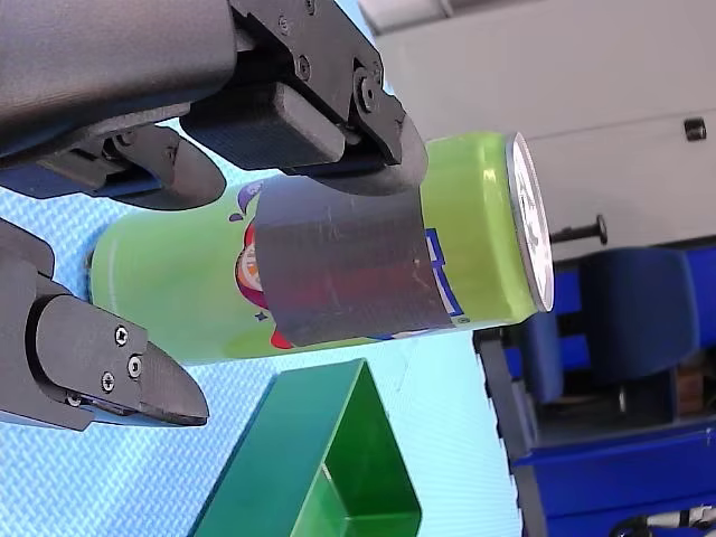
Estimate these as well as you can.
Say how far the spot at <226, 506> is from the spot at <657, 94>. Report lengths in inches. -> approx. 89.9 inches
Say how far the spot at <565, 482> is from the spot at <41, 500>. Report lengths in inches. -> approx. 117.9 inches
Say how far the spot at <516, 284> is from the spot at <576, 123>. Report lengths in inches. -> approx. 89.4 inches
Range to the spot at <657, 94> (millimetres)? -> approx. 2087 millimetres
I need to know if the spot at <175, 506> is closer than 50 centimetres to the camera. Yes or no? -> yes
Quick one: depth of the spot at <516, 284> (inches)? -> approx. 7.5 inches
